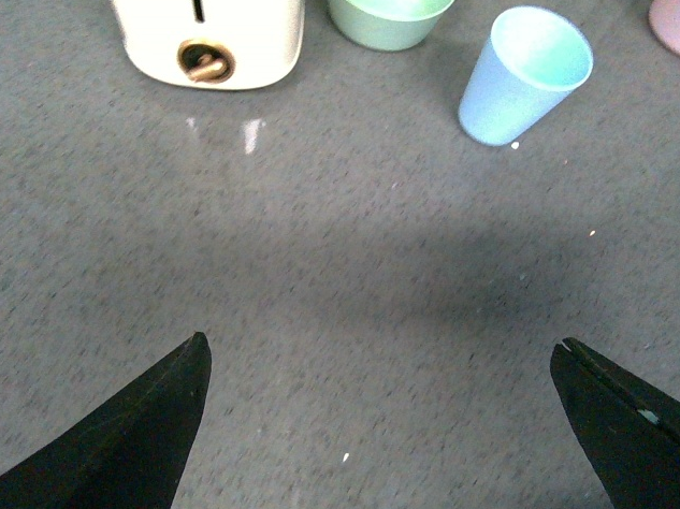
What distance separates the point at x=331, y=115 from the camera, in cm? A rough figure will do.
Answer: The point at x=331, y=115 sits about 35 cm away.
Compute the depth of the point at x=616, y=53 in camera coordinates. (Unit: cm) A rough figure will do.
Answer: The camera is 44 cm from the point at x=616, y=53.
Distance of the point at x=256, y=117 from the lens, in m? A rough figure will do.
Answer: About 0.34 m from the camera.
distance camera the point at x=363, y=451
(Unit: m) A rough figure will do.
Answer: 0.26 m from the camera.
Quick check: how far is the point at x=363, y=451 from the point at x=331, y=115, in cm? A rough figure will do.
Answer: Around 25 cm, point to point.
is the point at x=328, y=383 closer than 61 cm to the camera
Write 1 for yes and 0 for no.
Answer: 1
